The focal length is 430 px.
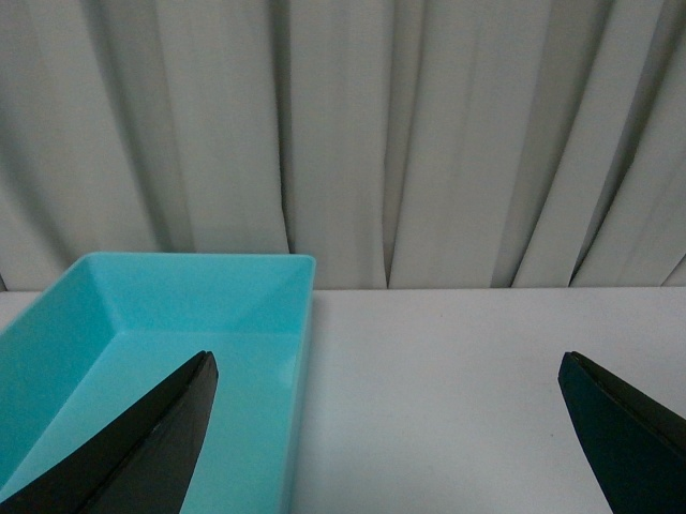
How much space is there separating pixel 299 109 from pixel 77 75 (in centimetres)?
20.8

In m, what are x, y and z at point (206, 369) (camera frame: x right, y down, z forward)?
(-0.030, 0.024, 0.094)

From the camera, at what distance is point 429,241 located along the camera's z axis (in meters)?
0.523

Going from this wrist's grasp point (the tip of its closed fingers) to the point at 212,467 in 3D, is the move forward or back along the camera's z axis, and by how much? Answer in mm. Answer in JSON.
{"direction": "forward", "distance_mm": 248}

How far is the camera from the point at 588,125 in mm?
436

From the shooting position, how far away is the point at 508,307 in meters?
0.536

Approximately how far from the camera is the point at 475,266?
54.8cm

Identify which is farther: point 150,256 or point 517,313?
point 517,313

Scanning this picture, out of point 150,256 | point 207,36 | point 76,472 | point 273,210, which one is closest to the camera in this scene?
point 76,472

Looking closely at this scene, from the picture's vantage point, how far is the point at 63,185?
48.7cm

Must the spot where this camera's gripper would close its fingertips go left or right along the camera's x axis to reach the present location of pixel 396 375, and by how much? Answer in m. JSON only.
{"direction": "right", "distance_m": 0.046}

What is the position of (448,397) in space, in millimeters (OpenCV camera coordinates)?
(104, 132, 417)

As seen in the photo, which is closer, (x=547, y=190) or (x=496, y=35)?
(x=496, y=35)

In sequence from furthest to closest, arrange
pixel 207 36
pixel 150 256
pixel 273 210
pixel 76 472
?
pixel 273 210, pixel 150 256, pixel 207 36, pixel 76 472

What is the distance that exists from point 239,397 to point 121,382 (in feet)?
0.409

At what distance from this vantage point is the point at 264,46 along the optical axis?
0.396 meters

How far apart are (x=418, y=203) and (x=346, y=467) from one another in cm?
28.7

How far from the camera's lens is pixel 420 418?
39.8 centimetres

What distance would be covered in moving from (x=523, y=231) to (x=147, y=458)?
0.535 metres

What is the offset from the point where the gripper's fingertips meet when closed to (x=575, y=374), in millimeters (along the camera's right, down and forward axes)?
(44, 4, -6)

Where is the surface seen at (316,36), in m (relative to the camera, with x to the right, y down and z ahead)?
(-0.024, -0.207, 0.388)

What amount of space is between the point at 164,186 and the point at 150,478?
1.538 feet

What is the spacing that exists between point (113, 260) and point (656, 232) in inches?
24.65

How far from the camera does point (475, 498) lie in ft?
1.093

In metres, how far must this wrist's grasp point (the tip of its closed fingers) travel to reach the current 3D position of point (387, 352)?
0.376

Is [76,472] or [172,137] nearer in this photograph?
[76,472]

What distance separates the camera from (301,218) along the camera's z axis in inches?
19.77
